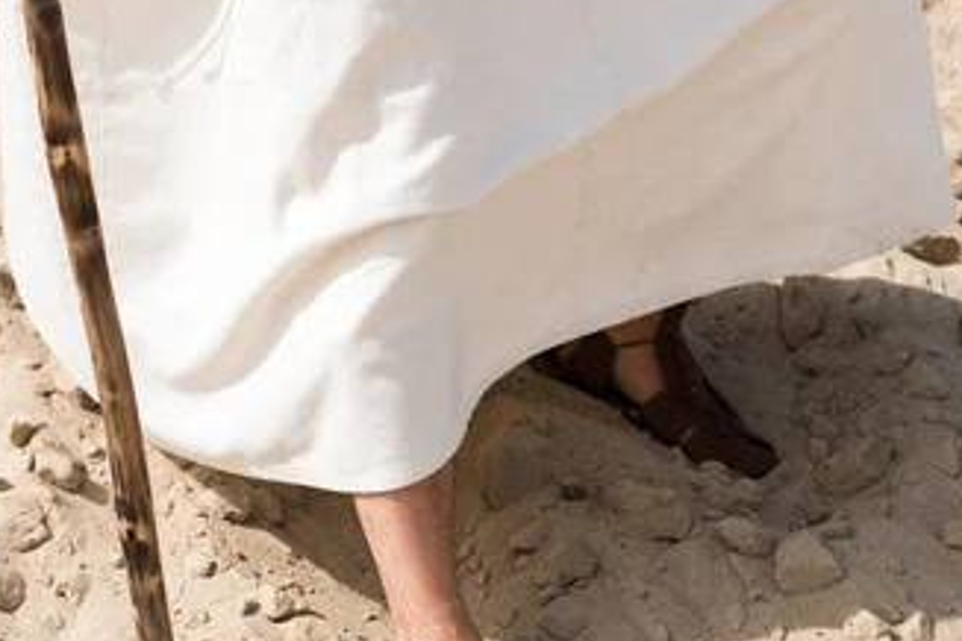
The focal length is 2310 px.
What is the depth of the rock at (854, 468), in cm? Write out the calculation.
Edges: (820, 488), (891, 446)
Physical span ≈ 10.5 cm
Span in the image = sqrt((891 - 820)^2 + (488 - 446)^2) = 82 px
Depth = focal length * physical span / span in the image = 2310 * 10.5 / 82 = 295.8 cm
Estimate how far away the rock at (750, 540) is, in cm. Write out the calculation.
Edges: (715, 528), (776, 546)
Physical span ≈ 7.8 cm
Span in the image = sqrt((776 - 715)^2 + (546 - 528)^2) = 64 px
Depth = focal length * physical span / span in the image = 2310 * 7.8 / 64 = 281.5 cm
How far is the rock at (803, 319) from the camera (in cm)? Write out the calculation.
Edges: (794, 278), (794, 351)
Physical span ≈ 10.3 cm
Span in the image = 351 - 278 = 73 px
Depth = focal length * physical span / span in the image = 2310 * 10.3 / 73 = 325.9 cm
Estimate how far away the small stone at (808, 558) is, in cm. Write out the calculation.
Edges: (772, 564), (841, 564)
Physical span ≈ 8.2 cm
Span in the image = 841 - 772 = 69 px
Depth = focal length * physical span / span in the image = 2310 * 8.2 / 69 = 274.5 cm
